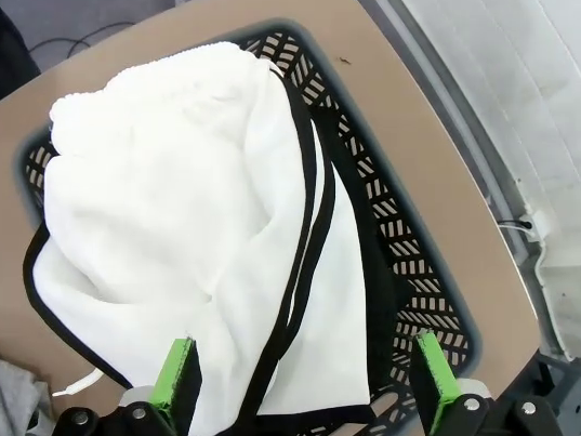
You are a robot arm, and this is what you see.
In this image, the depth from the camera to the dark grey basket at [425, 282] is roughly 28.9cm.
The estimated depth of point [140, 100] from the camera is 17.2cm.
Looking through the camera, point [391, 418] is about 26.1cm away.
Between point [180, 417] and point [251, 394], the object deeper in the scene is point [251, 394].
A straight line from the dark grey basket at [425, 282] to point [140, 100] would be 23.8cm long.
